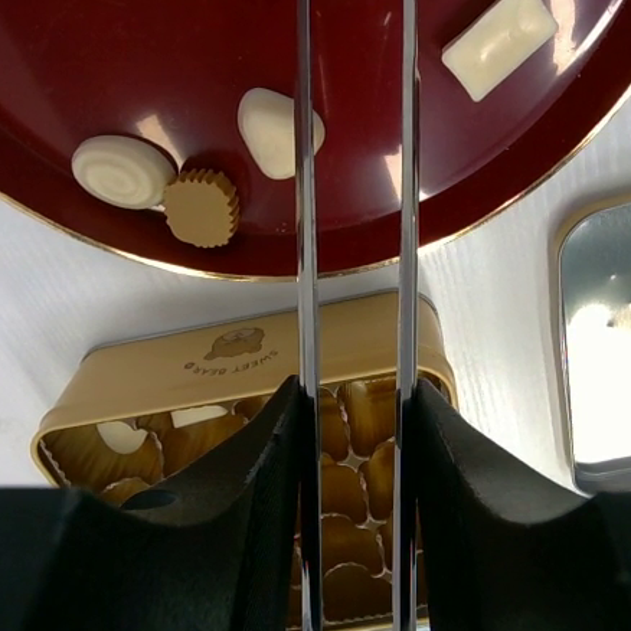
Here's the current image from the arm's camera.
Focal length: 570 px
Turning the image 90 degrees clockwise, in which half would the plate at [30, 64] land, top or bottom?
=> Top
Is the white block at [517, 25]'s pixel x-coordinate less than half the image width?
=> No
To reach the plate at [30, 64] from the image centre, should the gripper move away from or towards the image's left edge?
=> Towards
